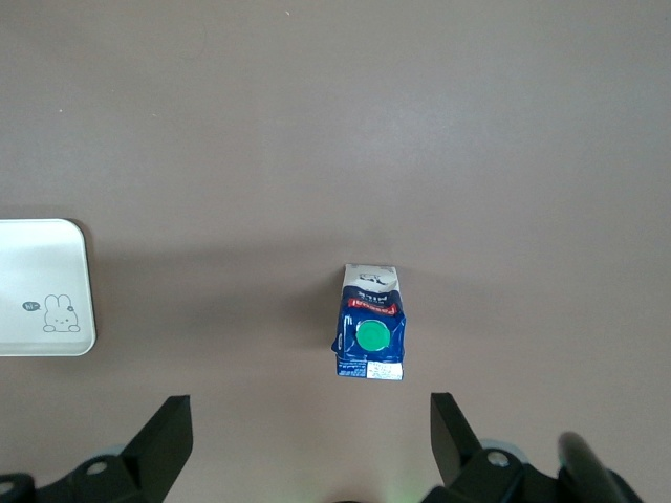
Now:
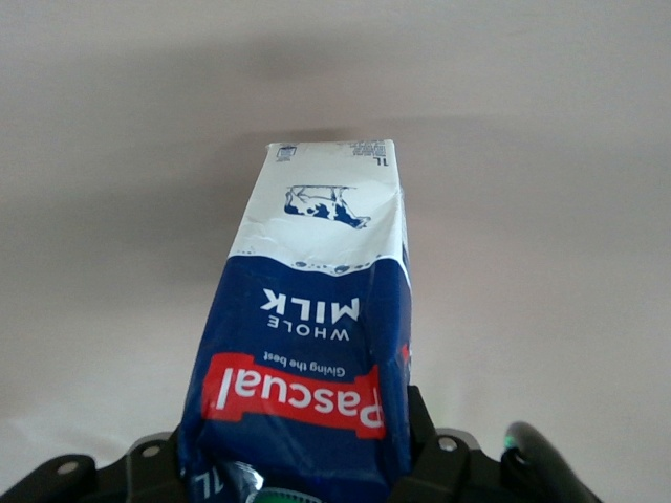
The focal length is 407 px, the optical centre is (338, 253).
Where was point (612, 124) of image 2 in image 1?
[484, 255]
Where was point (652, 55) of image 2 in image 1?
[492, 224]
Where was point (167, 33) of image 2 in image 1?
[267, 212]
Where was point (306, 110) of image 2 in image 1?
[331, 247]
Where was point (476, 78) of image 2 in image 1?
[413, 233]
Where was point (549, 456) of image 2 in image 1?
on the gripper
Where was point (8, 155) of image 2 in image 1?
[168, 269]
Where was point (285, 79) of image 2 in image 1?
[321, 233]
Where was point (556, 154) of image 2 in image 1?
[459, 270]
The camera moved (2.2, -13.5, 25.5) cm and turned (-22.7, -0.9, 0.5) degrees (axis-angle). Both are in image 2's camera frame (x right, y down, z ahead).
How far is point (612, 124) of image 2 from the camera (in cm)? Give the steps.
Match in image 1: (484, 255)
Lens distortion: small
With the camera's turn undone = (484, 255) rotated by (22.7, 0.9, -0.5) degrees = (503, 83)
Disparity in x = 503 − 612 = -109 px
Pixels from centre = 503 − 338 = 165 px
Depth = (focal length × move right − pixels from centre × move ahead) / disparity = (407 × 2.2 − 165 × 25.5) / (-109) = (895.4 − 4207.5) / (-109) = -3312.1 / (-109) = 30.4 cm
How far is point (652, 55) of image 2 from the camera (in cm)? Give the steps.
Match in image 1: (492, 224)
Lens distortion: small
With the camera's turn undone = (492, 224) rotated by (22.7, 0.9, -0.5) degrees = (517, 45)
Disparity in x = 517 − 652 = -135 px
Pixels from centre = 517 − 338 = 179 px
Depth = (focal length × move right − pixels from centre × move ahead) / disparity = (407 × 2.2 − 179 × 25.5) / (-135) = (895.4 − 4564.5) / (-135) = -3669.1 / (-135) = 27.2 cm
